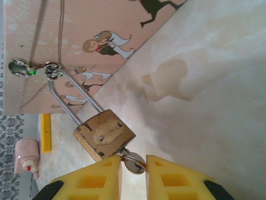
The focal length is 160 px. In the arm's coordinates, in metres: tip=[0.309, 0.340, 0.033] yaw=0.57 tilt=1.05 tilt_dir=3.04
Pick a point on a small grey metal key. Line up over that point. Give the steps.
Small grey metal key: at (133, 161)
Going straight down, the gripper lands at: (134, 163)
Gap right in the image ≈ 0.001 m
Gap up in the image ≈ 0.002 m
Image right, in the arm's axes = (cos(yaw), sin(yaw)) = (cos(0.57), sin(0.57)) = (0.842, 0.540)
Image up, in the arm's axes = (-sin(yaw), cos(yaw)) = (-0.540, 0.842)
Move = gap right · image right + gap up · image up = 0.001 · (0.842, 0.540) + 0.002 · (-0.540, 0.842) = (0.000, 0.002) m
New position = tip + move = (0.309, 0.340) + (0.000, 0.002) = (0.309, 0.342) m
Distance to move = √(0.000² + 0.002²) = 0.002 m
Lined up already (within 0.02 m)? 0.002 < 0.02, so yes
